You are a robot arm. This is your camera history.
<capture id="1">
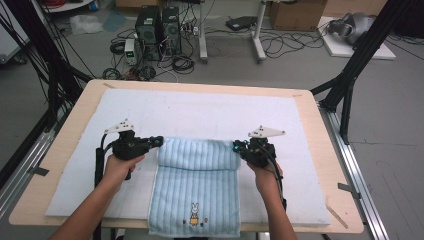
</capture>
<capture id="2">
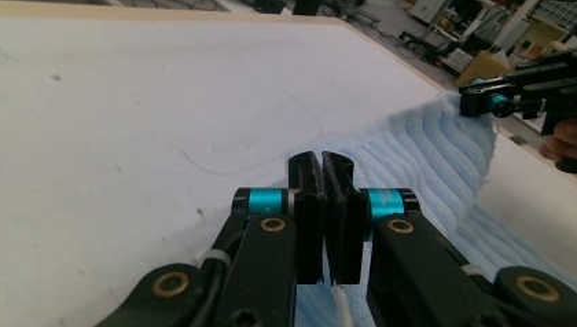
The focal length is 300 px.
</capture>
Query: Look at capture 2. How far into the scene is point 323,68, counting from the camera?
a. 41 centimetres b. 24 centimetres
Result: a. 41 centimetres
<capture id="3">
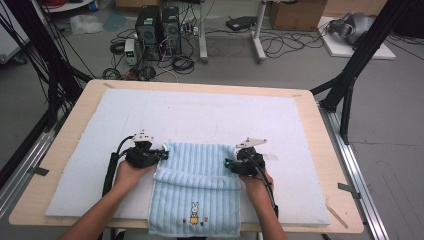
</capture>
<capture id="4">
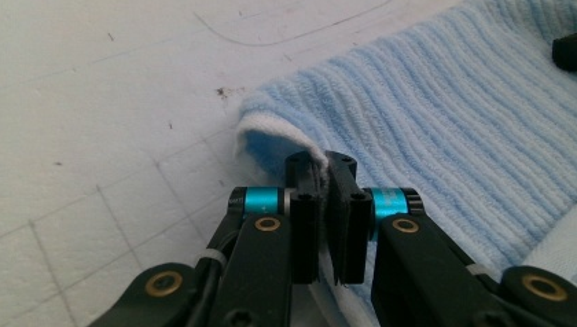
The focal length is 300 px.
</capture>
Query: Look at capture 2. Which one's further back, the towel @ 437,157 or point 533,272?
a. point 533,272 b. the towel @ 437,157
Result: b. the towel @ 437,157
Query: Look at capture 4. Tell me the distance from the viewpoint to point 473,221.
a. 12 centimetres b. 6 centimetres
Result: a. 12 centimetres
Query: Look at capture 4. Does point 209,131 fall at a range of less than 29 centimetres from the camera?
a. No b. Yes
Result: b. Yes
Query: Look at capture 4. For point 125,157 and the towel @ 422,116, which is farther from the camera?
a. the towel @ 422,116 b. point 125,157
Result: a. the towel @ 422,116
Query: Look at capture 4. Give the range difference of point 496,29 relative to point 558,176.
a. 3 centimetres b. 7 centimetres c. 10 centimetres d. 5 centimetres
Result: d. 5 centimetres
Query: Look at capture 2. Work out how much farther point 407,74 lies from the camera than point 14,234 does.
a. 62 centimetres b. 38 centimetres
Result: b. 38 centimetres
